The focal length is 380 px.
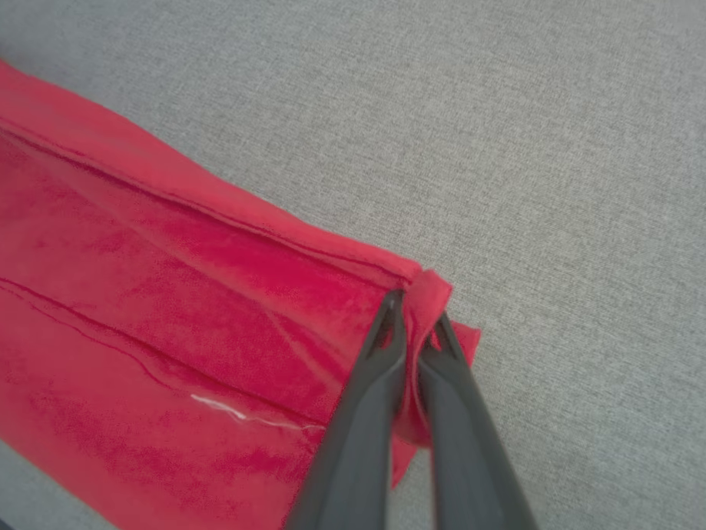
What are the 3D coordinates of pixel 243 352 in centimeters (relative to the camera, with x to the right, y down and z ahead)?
(-4.9, 4.0, 17.6)

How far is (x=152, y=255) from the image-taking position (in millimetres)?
195

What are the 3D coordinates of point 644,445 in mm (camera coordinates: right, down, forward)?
(121, 75, 141)

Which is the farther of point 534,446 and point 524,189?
point 524,189

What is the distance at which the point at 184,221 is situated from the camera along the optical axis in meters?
0.186

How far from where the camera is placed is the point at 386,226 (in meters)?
0.180

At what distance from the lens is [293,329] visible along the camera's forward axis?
17.1 cm

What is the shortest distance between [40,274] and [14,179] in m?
0.058

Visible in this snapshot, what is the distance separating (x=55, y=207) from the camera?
21.0 centimetres

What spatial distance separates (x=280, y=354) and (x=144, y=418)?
6.7cm

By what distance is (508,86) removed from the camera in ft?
0.633

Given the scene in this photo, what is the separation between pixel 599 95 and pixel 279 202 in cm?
17.8

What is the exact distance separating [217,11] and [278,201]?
136 millimetres

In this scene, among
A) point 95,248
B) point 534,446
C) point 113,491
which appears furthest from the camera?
point 95,248

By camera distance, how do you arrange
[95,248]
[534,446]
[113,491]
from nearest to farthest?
[534,446] < [113,491] < [95,248]

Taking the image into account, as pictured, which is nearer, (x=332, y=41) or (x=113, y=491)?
(x=113, y=491)

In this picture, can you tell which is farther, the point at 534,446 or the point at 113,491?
the point at 113,491

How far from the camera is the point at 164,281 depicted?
7.50 inches

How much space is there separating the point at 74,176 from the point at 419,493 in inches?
8.93

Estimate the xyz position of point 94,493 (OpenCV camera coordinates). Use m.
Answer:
(-0.116, 0.103, 0.177)

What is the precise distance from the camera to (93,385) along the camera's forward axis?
0.184 m

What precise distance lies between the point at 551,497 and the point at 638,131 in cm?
18.0

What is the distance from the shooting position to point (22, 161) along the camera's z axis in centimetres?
21.8
